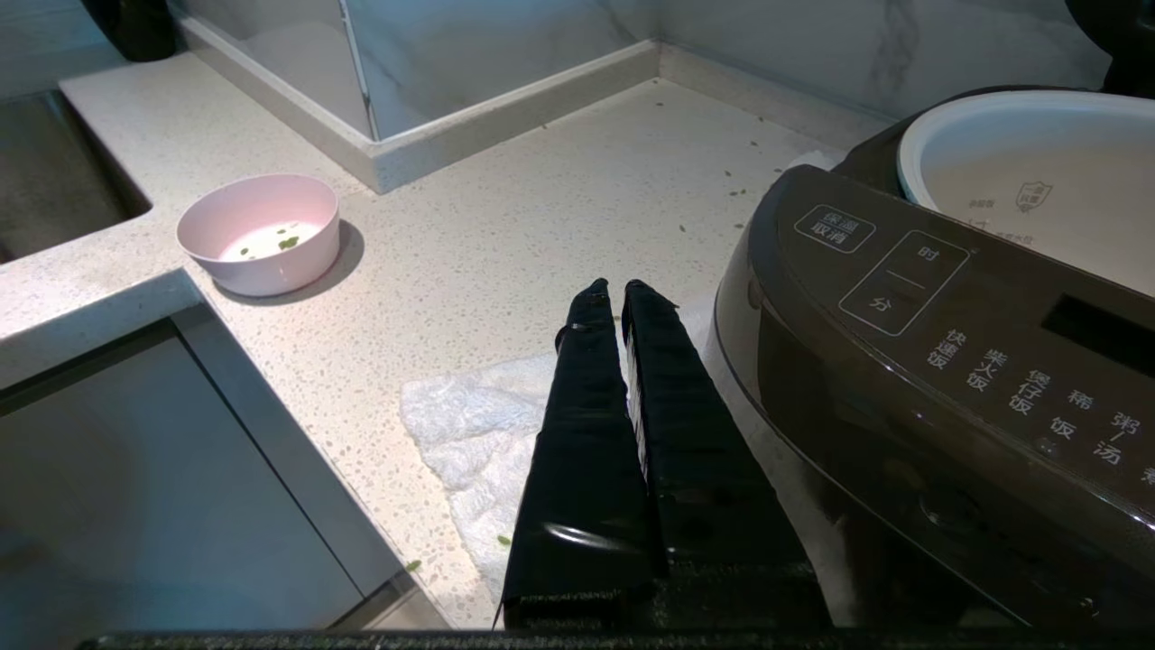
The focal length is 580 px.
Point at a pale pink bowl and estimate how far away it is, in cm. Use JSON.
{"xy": [258, 204], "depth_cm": 48.7}
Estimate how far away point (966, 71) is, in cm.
51.0
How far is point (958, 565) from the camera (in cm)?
14.9
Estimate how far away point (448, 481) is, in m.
0.33
